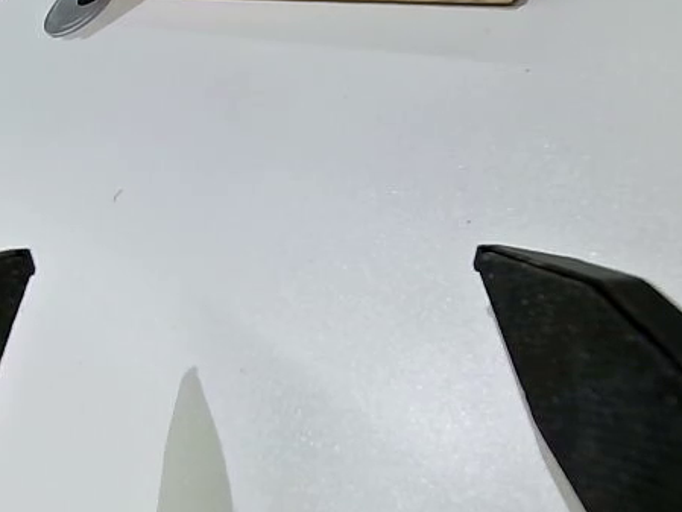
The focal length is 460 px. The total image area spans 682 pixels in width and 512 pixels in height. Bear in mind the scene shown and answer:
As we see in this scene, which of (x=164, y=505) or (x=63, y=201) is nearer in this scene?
(x=164, y=505)

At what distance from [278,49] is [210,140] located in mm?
51

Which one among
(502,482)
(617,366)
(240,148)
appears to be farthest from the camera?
(240,148)

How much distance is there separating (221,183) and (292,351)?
76mm

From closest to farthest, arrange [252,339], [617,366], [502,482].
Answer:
[617,366] → [502,482] → [252,339]

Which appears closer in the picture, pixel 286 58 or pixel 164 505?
pixel 164 505

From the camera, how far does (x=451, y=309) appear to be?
4.70 inches

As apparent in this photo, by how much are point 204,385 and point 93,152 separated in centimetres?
14.5

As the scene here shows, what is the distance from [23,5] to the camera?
33.6 cm

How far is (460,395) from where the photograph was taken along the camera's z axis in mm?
109

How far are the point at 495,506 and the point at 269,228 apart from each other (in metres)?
0.096

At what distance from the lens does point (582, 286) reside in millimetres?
73

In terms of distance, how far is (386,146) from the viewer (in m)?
0.152

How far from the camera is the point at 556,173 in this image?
129 mm

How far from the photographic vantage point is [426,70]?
0.526 ft

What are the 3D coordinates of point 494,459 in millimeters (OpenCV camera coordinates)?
(32, 43, 102)

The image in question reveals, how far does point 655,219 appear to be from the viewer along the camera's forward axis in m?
0.115

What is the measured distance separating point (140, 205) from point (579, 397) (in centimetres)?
16.3

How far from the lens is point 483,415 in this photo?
106 mm

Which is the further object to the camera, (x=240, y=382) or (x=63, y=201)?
(x=63, y=201)

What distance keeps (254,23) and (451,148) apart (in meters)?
0.128

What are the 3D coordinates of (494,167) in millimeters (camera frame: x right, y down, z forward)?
(43, -25, 136)

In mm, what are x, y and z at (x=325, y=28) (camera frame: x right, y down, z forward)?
(-7, -95, 191)
